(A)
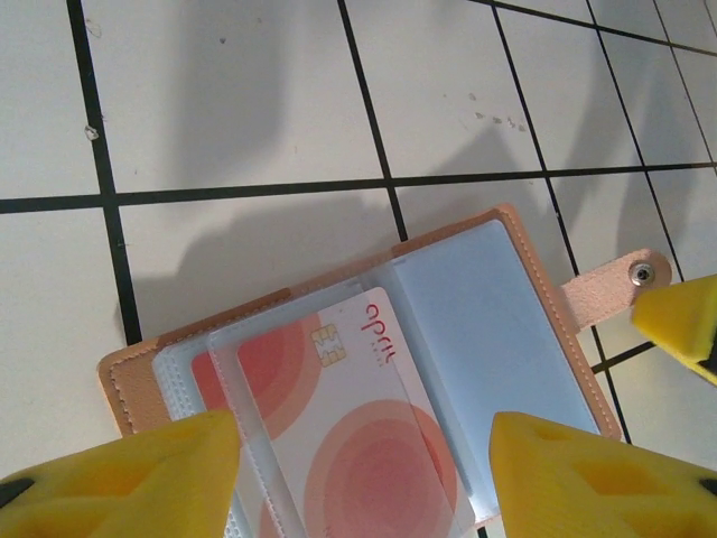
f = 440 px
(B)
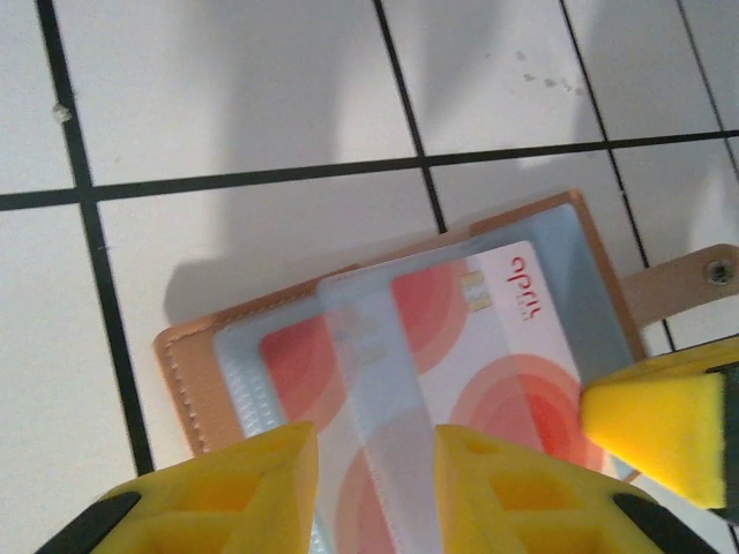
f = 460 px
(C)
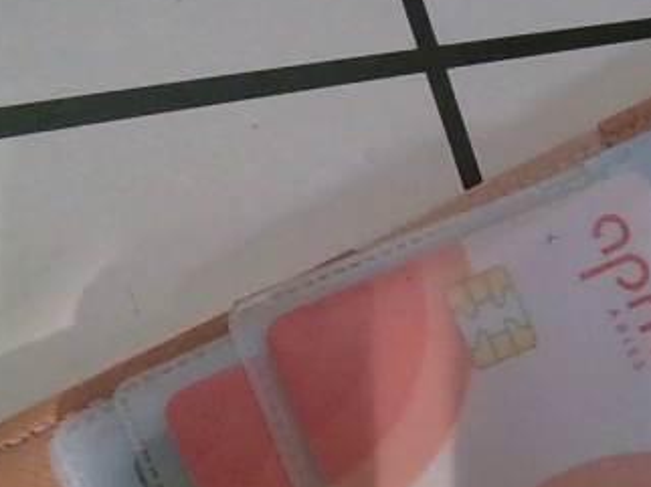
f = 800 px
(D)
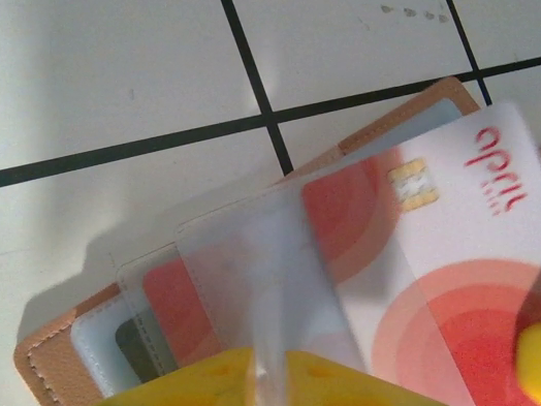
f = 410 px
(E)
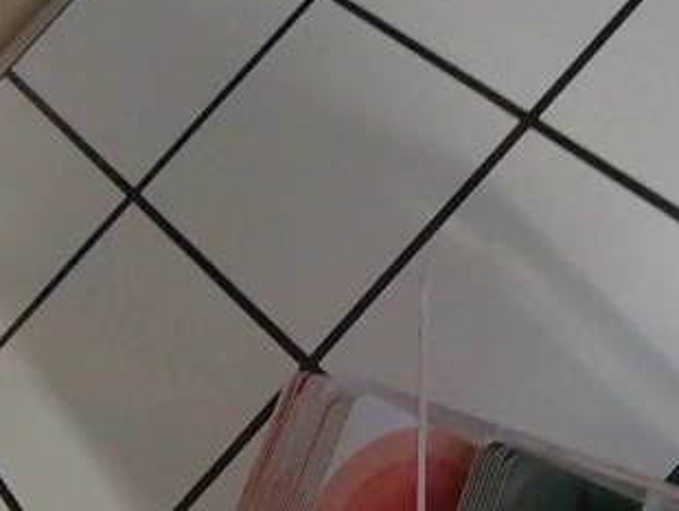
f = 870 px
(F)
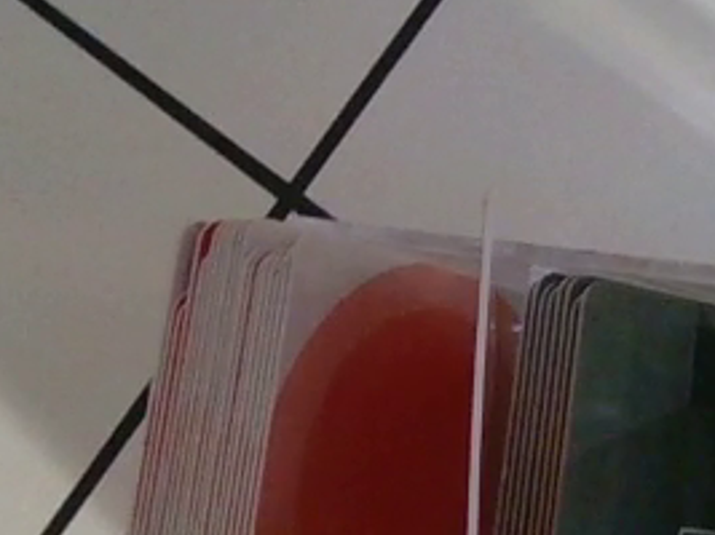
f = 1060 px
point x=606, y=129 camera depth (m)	0.188
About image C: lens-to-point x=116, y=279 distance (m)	0.104
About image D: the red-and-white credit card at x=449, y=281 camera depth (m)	0.097
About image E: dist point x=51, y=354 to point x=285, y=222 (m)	0.094
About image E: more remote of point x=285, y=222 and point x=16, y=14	point x=16, y=14
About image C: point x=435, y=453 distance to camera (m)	0.093
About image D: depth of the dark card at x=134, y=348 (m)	0.090
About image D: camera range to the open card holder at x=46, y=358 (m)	0.086
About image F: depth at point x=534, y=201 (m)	0.191
